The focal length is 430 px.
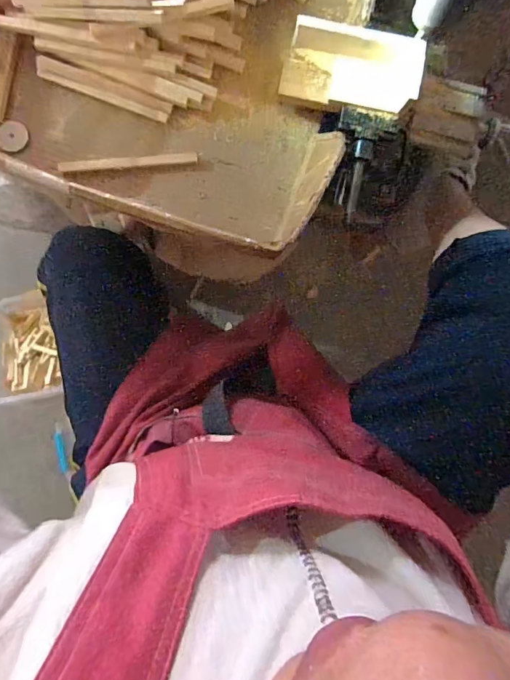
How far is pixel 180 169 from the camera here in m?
0.485

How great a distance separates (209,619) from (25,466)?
114.1 centimetres

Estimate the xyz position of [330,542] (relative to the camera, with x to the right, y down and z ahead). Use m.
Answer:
(0.047, 0.125, 0.292)

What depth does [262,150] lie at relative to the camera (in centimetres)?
49.7

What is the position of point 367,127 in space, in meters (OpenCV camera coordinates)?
(0.129, -0.250, 0.471)

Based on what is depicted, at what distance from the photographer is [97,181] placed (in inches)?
18.84

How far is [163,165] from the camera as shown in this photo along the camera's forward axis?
48.1cm

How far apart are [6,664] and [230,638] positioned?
93mm

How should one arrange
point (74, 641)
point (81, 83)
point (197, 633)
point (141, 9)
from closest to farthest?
point (74, 641)
point (197, 633)
point (141, 9)
point (81, 83)

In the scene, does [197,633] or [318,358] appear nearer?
[197,633]

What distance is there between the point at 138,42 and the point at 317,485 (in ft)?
1.568

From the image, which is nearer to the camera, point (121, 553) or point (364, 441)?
point (121, 553)

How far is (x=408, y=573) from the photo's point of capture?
0.258 meters

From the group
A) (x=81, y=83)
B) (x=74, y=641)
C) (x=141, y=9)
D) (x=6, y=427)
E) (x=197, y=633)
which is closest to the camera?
(x=74, y=641)

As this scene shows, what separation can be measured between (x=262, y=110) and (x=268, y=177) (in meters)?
0.084

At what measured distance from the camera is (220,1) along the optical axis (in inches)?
16.38

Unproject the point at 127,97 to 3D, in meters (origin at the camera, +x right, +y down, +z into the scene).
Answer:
(-0.151, -0.288, 0.465)

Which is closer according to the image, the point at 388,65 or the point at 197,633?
the point at 197,633

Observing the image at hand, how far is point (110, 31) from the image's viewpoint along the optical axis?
423 millimetres

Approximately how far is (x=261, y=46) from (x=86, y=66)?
0.208 m

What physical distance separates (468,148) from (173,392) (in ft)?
1.647

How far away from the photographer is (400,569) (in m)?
0.261

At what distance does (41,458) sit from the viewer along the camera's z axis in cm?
119.2
